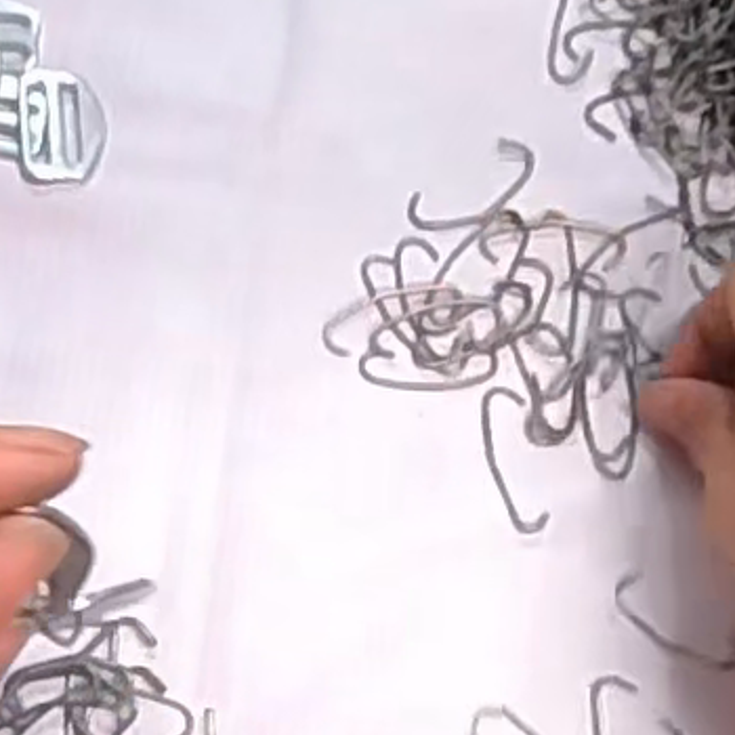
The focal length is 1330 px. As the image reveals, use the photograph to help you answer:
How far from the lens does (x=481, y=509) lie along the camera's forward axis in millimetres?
355

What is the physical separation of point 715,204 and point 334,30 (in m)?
0.118

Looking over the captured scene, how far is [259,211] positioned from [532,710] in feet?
0.503

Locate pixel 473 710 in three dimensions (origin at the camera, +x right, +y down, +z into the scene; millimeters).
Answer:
(27, 88, 340)

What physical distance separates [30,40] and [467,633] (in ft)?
0.668

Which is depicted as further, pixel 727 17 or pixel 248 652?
pixel 727 17

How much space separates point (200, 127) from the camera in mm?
379

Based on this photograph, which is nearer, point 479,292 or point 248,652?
point 248,652

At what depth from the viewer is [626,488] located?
1.178 feet

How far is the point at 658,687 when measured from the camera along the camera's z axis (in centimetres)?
34.7

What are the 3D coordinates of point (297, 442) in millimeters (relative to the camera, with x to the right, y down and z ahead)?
(-19, 20, 357)

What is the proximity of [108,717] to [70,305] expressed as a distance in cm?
11.1

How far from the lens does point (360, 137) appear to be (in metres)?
0.381

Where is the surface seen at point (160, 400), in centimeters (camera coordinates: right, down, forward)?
(-5.6, 0.9, 35.8)

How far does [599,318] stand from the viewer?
1.223 ft

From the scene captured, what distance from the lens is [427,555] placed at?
1.150 ft

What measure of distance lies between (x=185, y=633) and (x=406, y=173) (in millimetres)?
141

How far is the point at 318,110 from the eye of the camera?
0.383 m

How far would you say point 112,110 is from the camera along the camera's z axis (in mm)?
375
